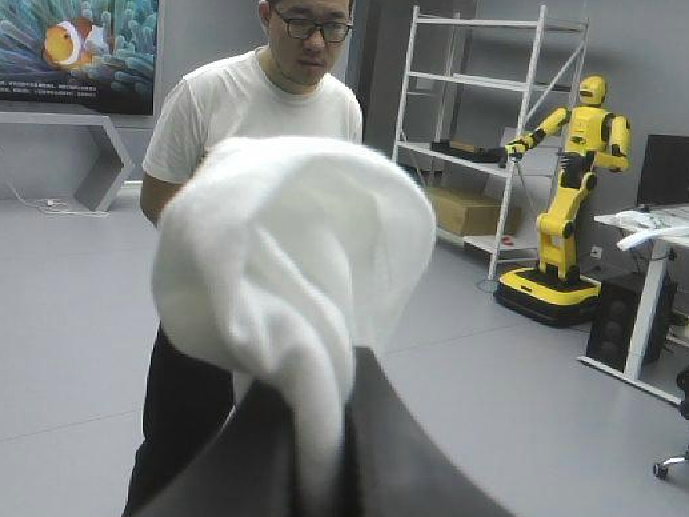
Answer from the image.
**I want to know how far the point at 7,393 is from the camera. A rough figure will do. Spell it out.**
Two hundred thirty-seven centimetres.

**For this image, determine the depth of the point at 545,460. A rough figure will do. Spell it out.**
Two hundred forty-four centimetres.

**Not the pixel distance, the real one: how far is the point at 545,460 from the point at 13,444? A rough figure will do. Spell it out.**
One hundred eighty centimetres.

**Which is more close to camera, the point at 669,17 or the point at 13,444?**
The point at 13,444.

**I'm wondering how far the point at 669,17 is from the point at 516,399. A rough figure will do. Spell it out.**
Two hundred five centimetres.

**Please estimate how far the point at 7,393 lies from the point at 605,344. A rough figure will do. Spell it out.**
Two hundred fifty-one centimetres.

